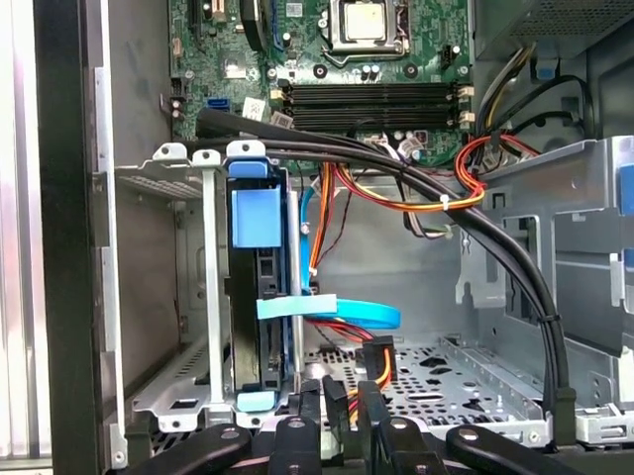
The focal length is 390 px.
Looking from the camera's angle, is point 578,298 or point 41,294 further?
point 41,294

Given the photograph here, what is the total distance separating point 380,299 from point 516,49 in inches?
9.27

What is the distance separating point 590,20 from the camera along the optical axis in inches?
10.95

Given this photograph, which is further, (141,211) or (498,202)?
(498,202)

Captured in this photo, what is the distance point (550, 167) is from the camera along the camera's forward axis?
22.6cm

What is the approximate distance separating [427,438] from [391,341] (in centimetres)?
7.7

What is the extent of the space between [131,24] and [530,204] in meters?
0.28

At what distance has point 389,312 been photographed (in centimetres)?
18.3

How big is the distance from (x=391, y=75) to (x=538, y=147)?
0.470 feet

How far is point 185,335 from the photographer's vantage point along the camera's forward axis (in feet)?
1.09

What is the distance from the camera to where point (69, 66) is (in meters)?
0.16

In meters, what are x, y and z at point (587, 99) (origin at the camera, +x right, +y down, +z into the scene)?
(0.232, -0.123, 0.332)

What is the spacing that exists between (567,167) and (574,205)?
2.1 cm

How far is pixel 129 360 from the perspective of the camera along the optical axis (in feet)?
0.71

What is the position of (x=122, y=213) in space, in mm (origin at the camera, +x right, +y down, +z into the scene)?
(-114, -17, 228)

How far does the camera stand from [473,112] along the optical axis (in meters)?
0.33

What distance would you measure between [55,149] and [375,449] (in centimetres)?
16.4

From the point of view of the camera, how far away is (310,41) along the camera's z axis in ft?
1.05

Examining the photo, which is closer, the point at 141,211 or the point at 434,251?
the point at 141,211

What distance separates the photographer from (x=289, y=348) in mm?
191

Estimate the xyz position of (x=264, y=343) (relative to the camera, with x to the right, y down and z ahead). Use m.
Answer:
(-0.025, 0.048, 0.184)

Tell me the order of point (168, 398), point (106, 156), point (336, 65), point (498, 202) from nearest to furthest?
1. point (106, 156)
2. point (168, 398)
3. point (498, 202)
4. point (336, 65)

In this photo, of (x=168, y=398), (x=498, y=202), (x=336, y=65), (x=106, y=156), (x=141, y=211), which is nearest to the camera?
(x=106, y=156)
